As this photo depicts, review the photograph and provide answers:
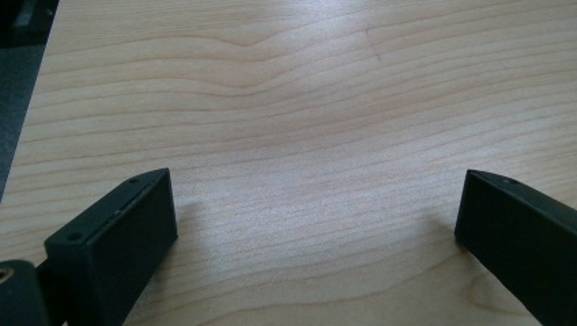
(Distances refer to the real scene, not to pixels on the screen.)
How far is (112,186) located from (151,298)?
0.139 ft

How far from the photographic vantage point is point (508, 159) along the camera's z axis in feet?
0.360

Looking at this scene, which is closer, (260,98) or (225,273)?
(225,273)

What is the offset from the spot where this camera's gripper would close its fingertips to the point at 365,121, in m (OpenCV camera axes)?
(0.021, -0.024, 0.004)

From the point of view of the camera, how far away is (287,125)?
0.381ft

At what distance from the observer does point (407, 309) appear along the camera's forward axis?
0.088 meters

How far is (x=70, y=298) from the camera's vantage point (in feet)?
0.183

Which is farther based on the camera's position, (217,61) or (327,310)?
(217,61)

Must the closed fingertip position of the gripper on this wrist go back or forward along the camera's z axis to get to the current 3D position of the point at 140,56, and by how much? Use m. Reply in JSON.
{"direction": "forward", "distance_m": 0.019}

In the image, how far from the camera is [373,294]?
0.294 feet

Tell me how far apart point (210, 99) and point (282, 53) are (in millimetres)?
39

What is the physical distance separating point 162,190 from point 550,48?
17.5 centimetres

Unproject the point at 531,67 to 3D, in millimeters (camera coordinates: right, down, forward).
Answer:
(107, -43, 130)

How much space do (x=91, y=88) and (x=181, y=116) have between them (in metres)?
0.043

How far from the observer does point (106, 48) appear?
0.444 ft

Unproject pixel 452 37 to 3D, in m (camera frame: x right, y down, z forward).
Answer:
(0.077, -0.059, 0.138)

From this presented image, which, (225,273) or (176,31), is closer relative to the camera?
(225,273)

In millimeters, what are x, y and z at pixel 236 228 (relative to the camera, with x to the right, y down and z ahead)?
(-18, 22, 99)

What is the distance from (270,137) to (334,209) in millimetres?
36

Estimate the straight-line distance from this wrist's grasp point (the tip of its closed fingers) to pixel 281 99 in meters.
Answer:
0.037

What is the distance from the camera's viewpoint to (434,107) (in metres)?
0.120

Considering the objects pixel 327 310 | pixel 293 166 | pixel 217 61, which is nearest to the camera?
pixel 327 310

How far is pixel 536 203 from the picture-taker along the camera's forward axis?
2.59 inches

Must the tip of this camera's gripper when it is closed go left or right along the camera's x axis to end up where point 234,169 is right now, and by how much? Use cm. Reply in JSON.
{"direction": "left", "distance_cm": 2.9}

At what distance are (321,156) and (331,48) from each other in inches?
2.22

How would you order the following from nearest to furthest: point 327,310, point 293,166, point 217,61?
point 327,310, point 293,166, point 217,61

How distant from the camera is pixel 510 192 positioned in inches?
2.75
